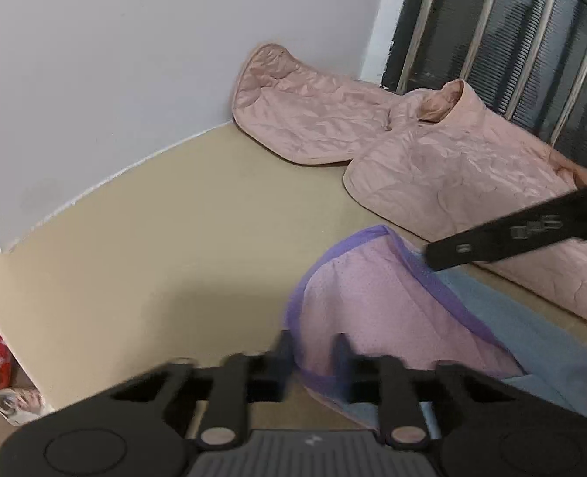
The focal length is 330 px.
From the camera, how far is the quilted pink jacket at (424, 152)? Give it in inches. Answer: 16.2 inches.
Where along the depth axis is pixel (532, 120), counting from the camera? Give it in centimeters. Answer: 62.1 centimeters.
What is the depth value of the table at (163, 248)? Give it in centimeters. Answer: 21.8 centimeters.
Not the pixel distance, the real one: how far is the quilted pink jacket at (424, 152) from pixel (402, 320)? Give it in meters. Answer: 0.296 meters.
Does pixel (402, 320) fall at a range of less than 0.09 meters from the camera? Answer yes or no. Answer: No.
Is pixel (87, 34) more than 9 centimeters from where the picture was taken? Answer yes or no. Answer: Yes.
